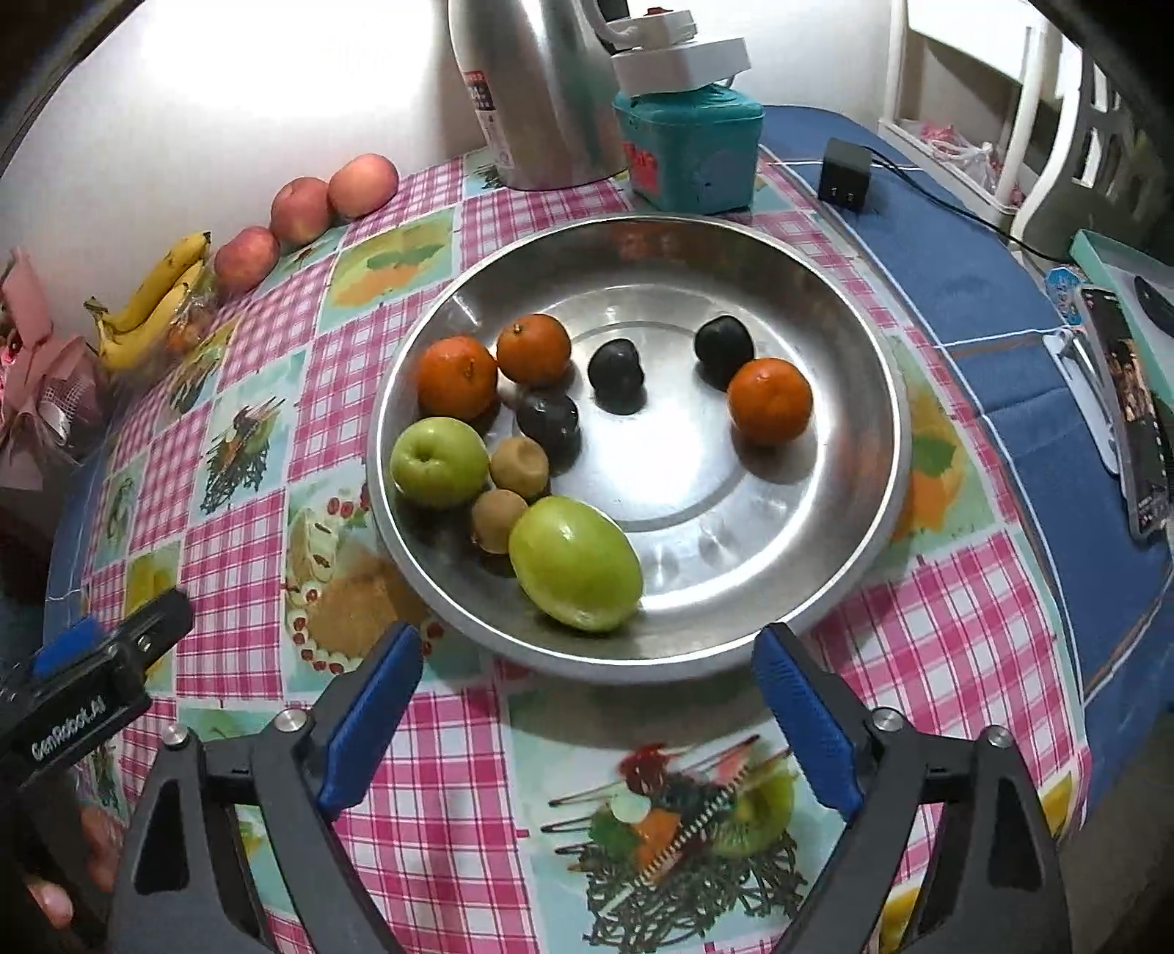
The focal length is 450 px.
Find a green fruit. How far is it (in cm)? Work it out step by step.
Position in the image: (577, 564)
Edge pixels: (524, 513), (628, 616)
Size in the image = √((628 − 524)² + (616 − 513)²) = 146 px
Actual size ≈ 4.9 cm
Distance = focal length × actual size / size in the image = 450 × 4.9 / 146 = 15.1 cm
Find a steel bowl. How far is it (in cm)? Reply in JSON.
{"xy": [743, 538], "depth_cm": 17.1}
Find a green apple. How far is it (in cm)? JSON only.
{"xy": [438, 459], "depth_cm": 15.6}
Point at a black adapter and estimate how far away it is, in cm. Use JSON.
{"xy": [845, 173], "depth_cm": 21.5}
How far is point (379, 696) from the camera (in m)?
0.08
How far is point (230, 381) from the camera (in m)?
0.29
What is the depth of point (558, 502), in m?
0.15
